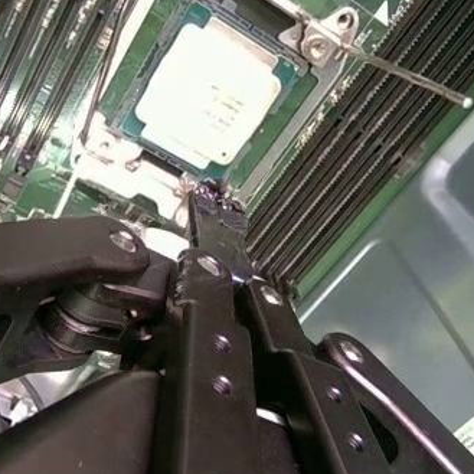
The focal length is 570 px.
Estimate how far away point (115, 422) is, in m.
0.076
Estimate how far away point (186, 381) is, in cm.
8.2
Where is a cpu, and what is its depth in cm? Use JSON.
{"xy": [209, 95], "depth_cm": 20.5}
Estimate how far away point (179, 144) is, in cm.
21.6
